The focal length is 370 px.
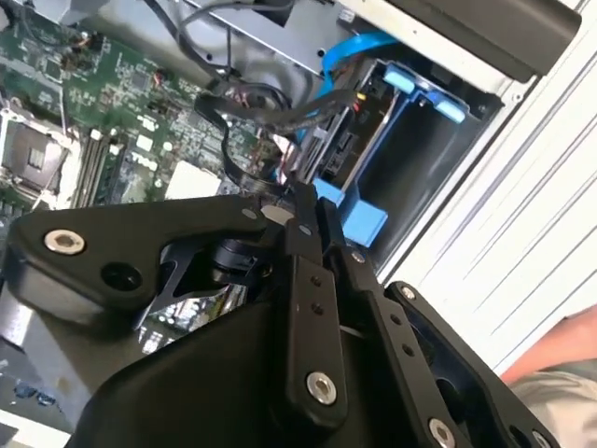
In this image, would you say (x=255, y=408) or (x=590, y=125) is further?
(x=590, y=125)

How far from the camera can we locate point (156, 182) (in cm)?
37.4

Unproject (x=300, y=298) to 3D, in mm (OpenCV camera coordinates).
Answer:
(1, 18, 87)

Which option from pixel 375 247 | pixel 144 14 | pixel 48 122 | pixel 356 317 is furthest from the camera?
pixel 48 122

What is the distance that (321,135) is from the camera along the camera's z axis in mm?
242

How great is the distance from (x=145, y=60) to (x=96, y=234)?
0.31m

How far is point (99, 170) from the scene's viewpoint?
0.35 metres

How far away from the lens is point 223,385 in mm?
67

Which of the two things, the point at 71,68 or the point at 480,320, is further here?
the point at 480,320

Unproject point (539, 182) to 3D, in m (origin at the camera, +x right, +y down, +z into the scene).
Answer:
(0.240, -0.040, 0.363)

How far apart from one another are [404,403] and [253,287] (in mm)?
57

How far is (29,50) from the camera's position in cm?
33.4

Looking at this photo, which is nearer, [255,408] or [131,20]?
[255,408]

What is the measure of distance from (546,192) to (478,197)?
2.53 inches

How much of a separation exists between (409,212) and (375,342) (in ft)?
0.54

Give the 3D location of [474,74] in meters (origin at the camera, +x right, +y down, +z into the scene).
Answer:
(0.087, -0.073, 0.180)

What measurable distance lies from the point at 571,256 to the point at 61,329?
472 millimetres

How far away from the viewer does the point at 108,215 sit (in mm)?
84

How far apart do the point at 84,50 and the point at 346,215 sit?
0.934 ft

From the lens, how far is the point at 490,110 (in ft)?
0.64

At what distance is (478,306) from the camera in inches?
16.92

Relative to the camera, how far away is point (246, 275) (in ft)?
0.38

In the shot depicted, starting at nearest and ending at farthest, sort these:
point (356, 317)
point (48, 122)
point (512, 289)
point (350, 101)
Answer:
point (356, 317) < point (350, 101) < point (48, 122) < point (512, 289)
